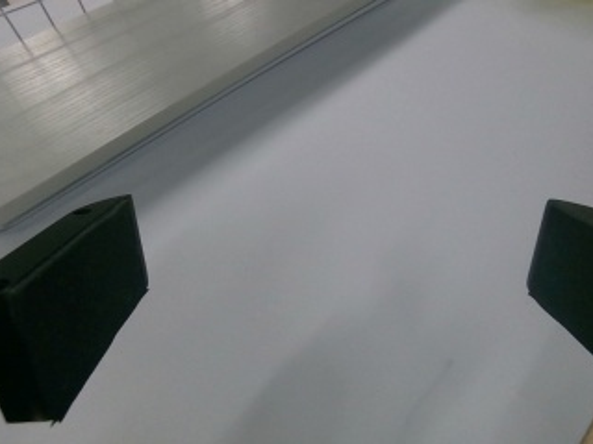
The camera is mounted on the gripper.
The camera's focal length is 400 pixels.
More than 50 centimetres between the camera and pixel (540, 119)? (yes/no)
No.
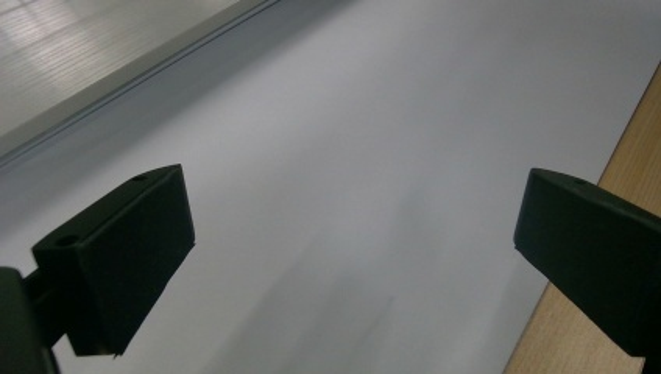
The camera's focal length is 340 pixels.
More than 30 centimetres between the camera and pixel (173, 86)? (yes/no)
No.
